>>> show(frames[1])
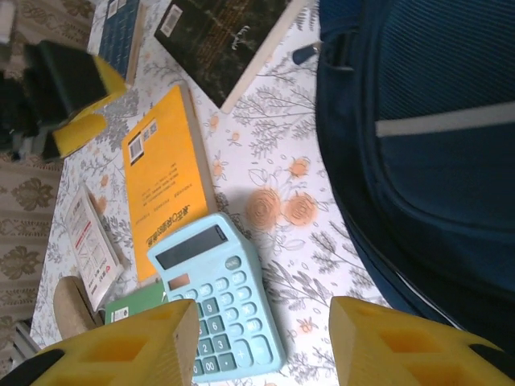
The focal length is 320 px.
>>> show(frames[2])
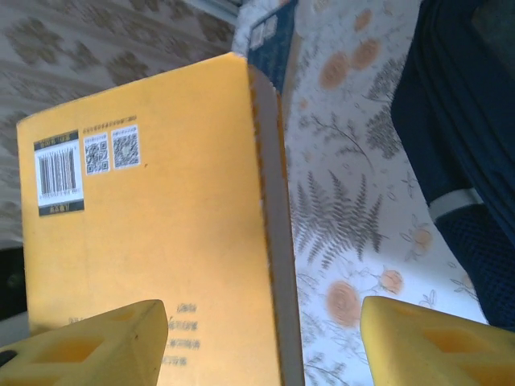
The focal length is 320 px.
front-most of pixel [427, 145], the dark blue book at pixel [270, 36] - Pixel [427, 145]
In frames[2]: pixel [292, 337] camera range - 12.0cm
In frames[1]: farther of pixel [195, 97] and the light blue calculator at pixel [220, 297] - Pixel [195, 97]
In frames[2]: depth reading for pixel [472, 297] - 20.3cm
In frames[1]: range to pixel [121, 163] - 47.8cm
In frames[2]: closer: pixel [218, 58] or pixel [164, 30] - Pixel [218, 58]
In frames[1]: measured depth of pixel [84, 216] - 50.4cm
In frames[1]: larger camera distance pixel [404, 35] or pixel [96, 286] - Pixel [96, 286]
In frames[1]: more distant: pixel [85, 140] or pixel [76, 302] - Pixel [76, 302]
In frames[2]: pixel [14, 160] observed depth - 48.2cm
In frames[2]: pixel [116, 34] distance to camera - 52.6cm
